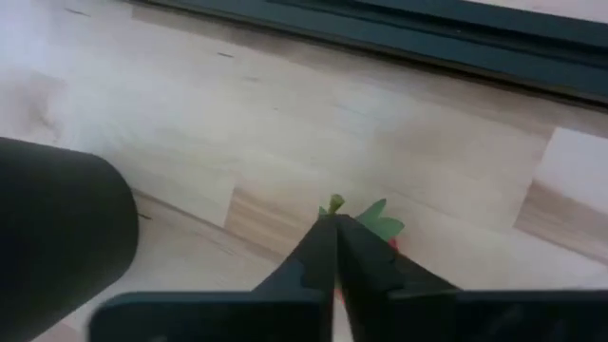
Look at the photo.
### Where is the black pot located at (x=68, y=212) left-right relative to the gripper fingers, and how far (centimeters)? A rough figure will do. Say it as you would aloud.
Left: eleven centimetres

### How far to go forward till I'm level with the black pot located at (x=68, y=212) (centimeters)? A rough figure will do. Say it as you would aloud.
Two centimetres

